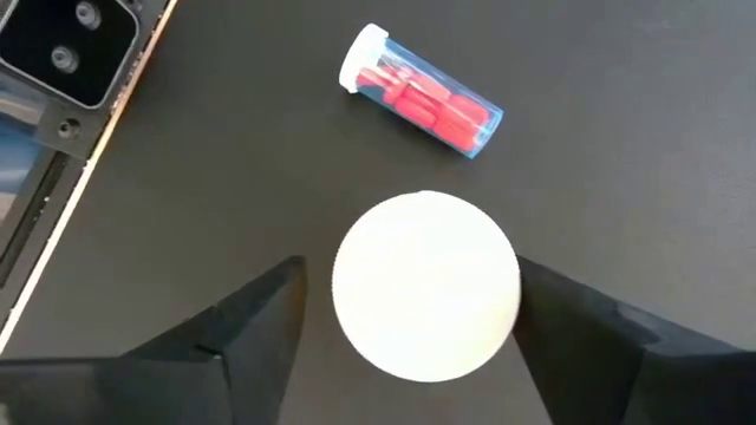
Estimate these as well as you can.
which one is more distant the white cap at pixel (369, 46) or the round cap at pixel (427, 267) -> The white cap
how wide would u say the round cap at pixel (427, 267) is -> Around 4.6 cm
